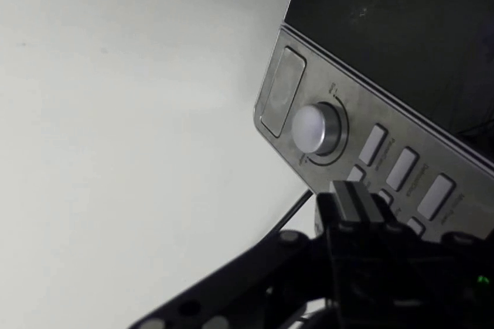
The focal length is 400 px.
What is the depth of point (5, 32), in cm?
20.8
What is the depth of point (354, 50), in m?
0.224
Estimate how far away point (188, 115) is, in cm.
29.8
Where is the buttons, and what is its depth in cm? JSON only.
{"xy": [402, 169], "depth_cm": 20.2}
